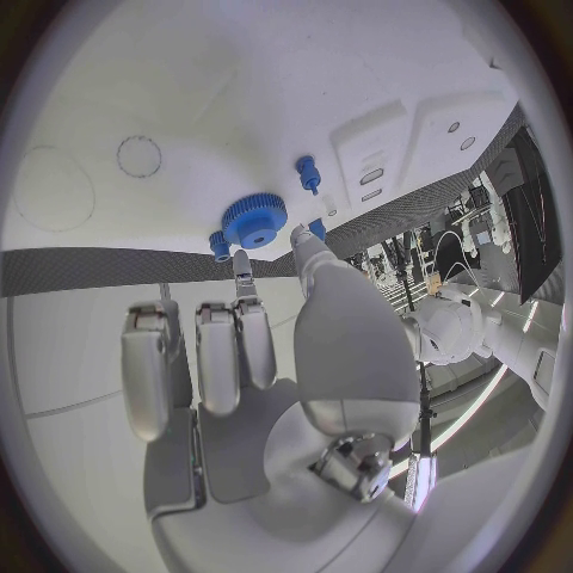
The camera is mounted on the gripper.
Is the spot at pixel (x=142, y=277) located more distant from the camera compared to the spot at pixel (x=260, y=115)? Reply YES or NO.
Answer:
YES
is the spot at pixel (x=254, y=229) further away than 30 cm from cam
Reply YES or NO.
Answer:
NO
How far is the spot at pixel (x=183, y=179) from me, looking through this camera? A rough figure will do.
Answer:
about 8 cm
